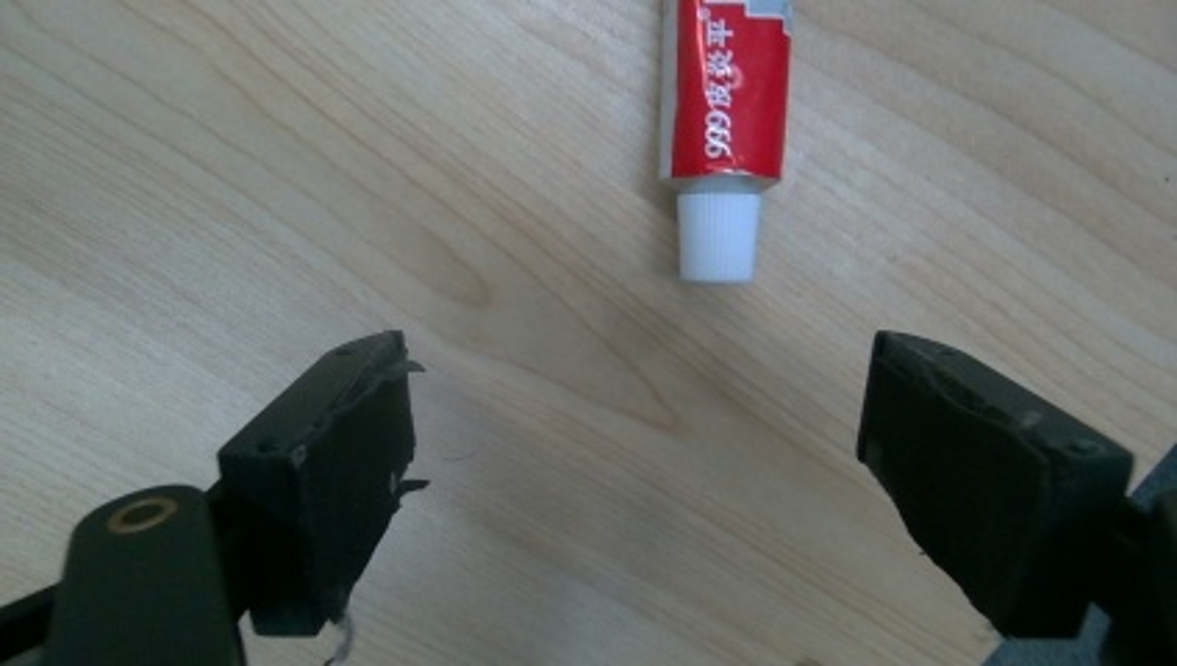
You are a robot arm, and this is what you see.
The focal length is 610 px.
How wide is the white cap, for grasping purposes?
0.013 metres
I'm wondering how far the tube seen at column 725, row 84 is from the white cap seen at column 720, row 240.
0.025 metres
